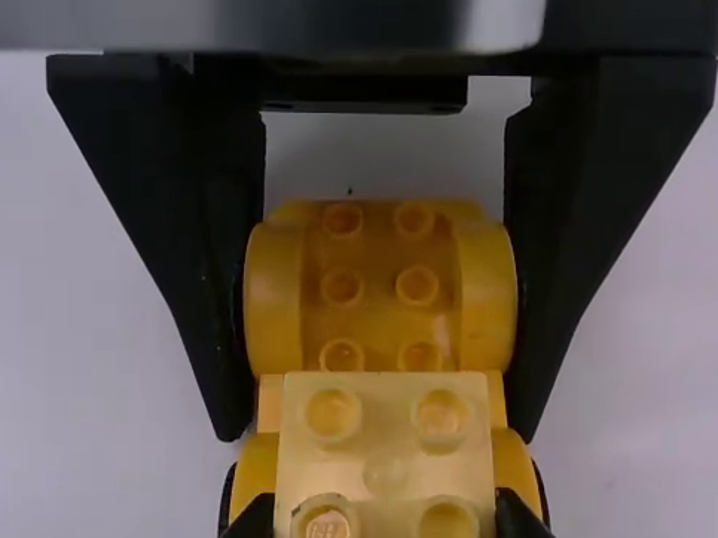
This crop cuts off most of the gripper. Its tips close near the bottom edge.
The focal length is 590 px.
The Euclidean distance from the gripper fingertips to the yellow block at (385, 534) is 0.015 metres.
